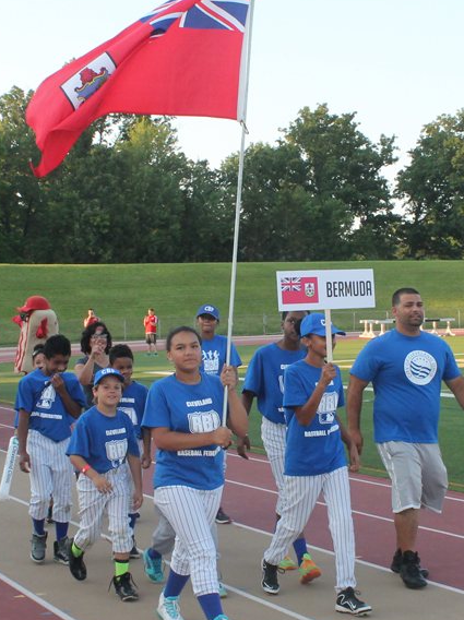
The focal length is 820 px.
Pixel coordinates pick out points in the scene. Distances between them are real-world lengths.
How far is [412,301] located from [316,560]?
2206 mm

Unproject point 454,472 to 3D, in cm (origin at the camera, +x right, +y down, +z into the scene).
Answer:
(277, 201, 1023)

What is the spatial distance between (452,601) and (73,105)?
4759 millimetres

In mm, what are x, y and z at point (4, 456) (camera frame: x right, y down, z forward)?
(-3188, 2061, 11467)

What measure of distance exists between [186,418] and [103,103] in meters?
3.27

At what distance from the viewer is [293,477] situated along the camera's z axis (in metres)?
5.61

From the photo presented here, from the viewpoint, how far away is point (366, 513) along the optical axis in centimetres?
804

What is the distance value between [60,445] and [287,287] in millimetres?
2669

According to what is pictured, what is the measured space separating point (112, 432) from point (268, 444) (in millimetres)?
1367

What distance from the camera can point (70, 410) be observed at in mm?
6776

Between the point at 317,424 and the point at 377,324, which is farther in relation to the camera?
the point at 377,324

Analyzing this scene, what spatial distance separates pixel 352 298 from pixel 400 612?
2041mm

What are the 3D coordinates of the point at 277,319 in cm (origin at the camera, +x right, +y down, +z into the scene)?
(273, 55, 4865)

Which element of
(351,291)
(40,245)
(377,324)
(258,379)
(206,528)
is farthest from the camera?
(40,245)

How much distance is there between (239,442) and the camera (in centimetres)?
663

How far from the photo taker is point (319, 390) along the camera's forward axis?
5.28 meters

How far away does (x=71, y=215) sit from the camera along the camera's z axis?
70945 millimetres

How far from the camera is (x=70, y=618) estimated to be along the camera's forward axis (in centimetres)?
519

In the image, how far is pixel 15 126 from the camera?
7708cm

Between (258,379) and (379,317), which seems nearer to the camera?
(258,379)

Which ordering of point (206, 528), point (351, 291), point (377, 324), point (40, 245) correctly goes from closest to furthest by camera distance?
point (206, 528) → point (351, 291) → point (377, 324) → point (40, 245)

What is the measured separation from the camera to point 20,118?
78.4 m

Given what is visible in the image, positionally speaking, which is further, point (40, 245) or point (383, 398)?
point (40, 245)
